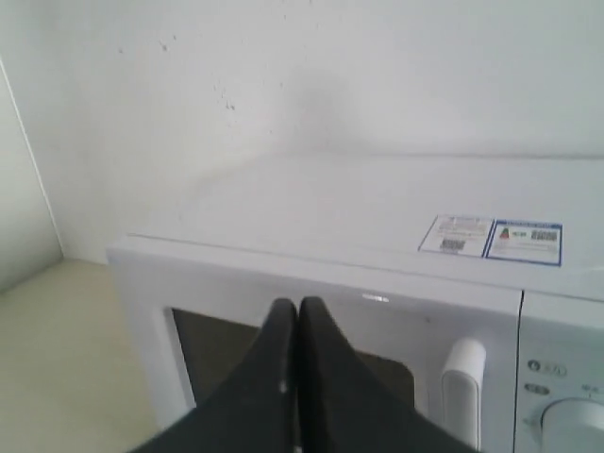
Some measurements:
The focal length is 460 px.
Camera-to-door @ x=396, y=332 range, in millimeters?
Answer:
~300 millimeters
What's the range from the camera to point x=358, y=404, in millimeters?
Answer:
~71 millimeters
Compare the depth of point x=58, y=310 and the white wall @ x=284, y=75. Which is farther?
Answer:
Point x=58, y=310
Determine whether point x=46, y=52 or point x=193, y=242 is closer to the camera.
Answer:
Point x=193, y=242
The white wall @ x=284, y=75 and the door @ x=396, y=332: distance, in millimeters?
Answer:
~413 millimeters
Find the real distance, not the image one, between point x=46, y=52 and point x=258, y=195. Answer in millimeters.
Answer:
~589 millimeters
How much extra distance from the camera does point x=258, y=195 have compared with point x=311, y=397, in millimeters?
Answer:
~433 millimeters
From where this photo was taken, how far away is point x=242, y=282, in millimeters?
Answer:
~354 millimeters
